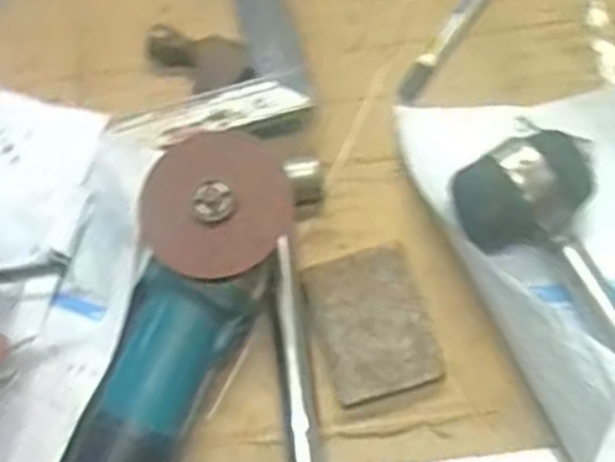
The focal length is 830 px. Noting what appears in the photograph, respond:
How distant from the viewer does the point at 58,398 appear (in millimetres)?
540

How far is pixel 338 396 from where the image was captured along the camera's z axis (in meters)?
0.550

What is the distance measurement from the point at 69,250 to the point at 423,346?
0.829 ft

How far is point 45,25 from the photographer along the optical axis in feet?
2.208

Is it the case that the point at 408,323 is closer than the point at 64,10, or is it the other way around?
the point at 408,323

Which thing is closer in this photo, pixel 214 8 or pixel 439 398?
pixel 439 398

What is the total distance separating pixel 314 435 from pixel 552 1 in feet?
1.253

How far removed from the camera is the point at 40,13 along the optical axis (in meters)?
0.678

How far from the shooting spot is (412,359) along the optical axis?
0.551 meters

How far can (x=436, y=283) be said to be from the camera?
1.943 ft

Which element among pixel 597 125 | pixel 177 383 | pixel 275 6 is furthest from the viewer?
pixel 275 6

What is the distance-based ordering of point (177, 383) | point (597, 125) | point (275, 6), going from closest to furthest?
point (177, 383) < point (597, 125) < point (275, 6)

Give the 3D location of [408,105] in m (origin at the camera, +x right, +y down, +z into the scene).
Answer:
(0.076, -0.094, 0.621)

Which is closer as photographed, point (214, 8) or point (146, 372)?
point (146, 372)

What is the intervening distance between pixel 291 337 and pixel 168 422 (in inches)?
3.78

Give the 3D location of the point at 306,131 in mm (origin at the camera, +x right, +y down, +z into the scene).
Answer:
(-1, -74, 618)

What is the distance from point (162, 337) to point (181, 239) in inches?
2.45

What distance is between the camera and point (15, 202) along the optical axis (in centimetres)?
61.3

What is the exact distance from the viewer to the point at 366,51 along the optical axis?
0.647 metres

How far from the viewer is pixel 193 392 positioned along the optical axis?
1.732ft

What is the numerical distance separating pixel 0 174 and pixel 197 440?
24.6cm

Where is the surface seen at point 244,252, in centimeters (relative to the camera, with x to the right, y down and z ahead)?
(-3.8, 1.3, 50.7)

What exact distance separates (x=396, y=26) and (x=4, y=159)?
317mm
